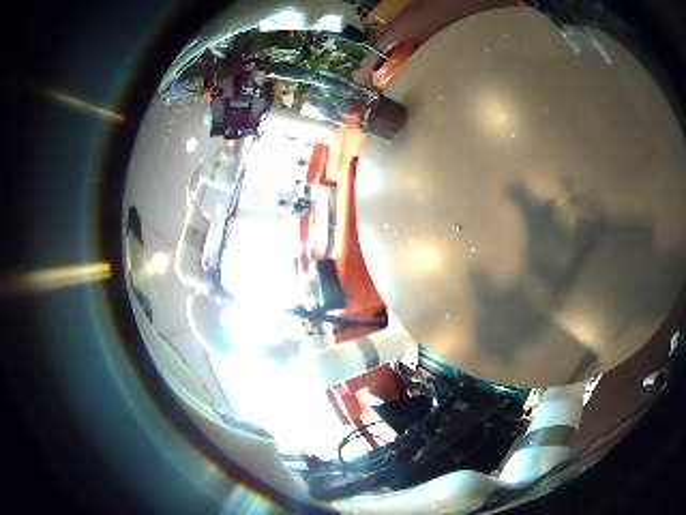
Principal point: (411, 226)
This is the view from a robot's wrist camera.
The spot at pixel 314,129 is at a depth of 220.8cm.
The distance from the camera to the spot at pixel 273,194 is 374.4cm.
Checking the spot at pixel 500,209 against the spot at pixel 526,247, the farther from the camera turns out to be the spot at pixel 500,209.
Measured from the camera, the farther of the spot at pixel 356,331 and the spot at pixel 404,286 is the spot at pixel 356,331.
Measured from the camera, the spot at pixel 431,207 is 30.9cm away.
